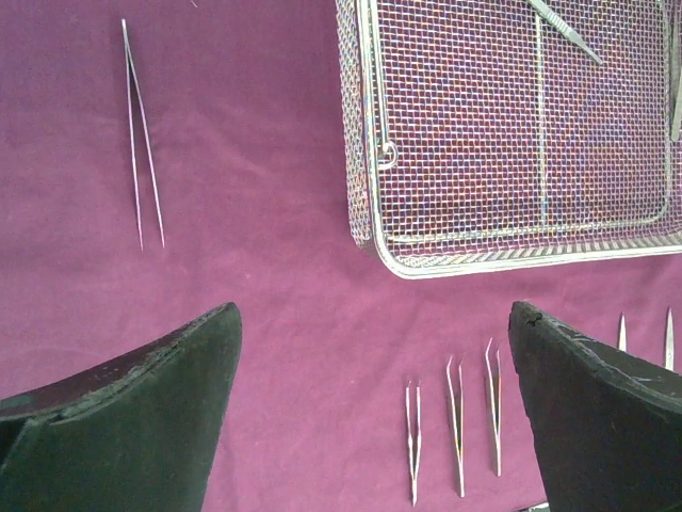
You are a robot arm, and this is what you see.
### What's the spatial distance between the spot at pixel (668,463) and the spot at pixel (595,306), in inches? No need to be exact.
15

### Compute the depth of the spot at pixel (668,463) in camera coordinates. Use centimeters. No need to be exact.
6

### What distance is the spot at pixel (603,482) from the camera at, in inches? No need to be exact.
3

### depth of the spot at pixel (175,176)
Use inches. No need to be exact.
11

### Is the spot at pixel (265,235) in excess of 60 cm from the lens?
no

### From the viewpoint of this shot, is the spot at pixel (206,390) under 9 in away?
yes

